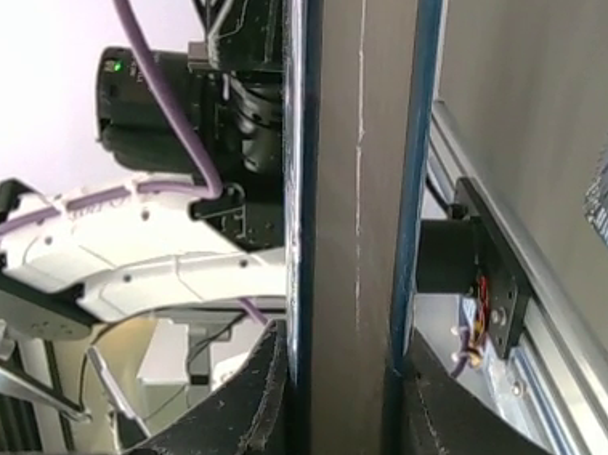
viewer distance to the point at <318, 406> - 3.9 in.
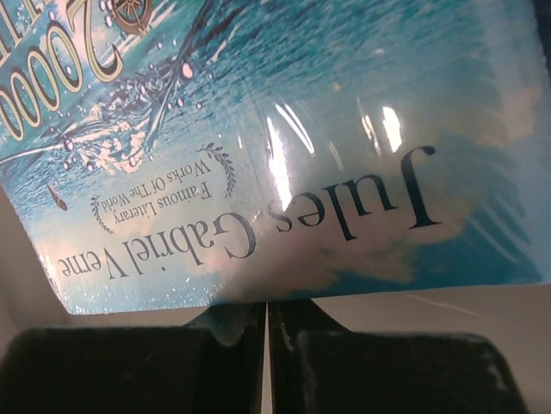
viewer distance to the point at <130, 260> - 3.9 in.
